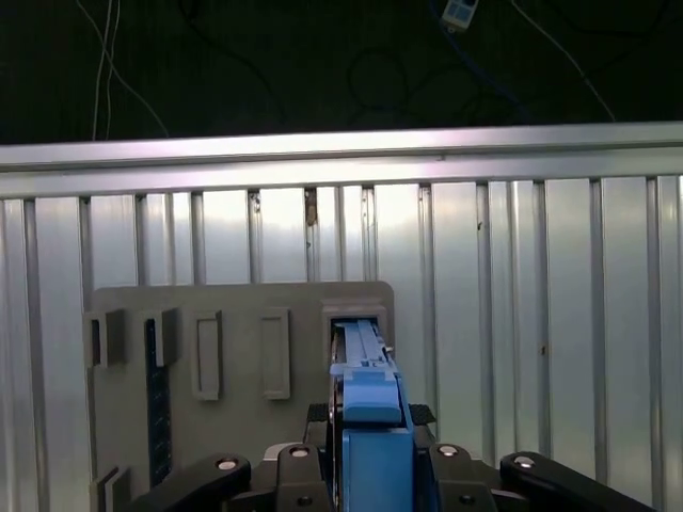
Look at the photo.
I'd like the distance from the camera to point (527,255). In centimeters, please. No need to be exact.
Around 30 centimeters
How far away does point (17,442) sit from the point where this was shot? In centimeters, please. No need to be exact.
Around 30 centimeters
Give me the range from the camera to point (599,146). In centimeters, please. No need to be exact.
Around 29 centimeters
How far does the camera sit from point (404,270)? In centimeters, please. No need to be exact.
Around 30 centimeters
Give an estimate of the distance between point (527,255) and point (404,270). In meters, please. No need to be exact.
Around 0.09 meters
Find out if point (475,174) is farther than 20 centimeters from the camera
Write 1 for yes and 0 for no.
1
